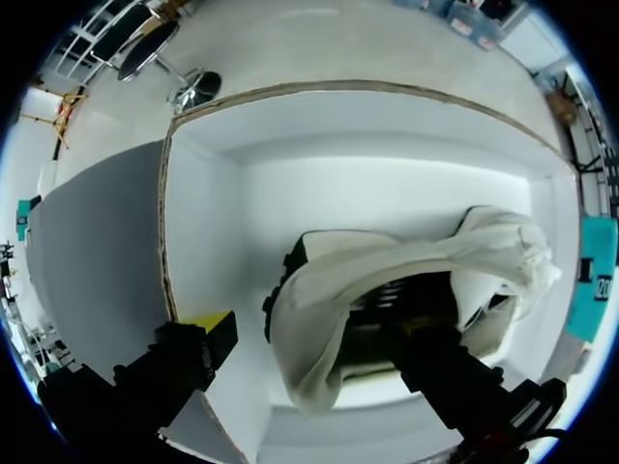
Operator: In three-dimensional space, how far apart are the surface at 228,304 and the surface at 292,88, in cm?
Robot: 14.3 cm.
Operator: What's the distance from my viewpoint to the surface at 349,154, in cm?
Robot: 15.8 cm.
Operator: whats closer to the camera the surface at 463,178 or the surface at 297,144
Robot: The surface at 297,144.
Operator: Give me the direct distance from the surface at 193,311 to the surface at 463,178. Measure in cm.
Robot: 25.0 cm.
